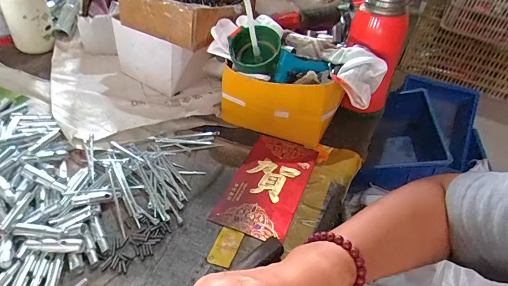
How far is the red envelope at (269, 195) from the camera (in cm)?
42.7
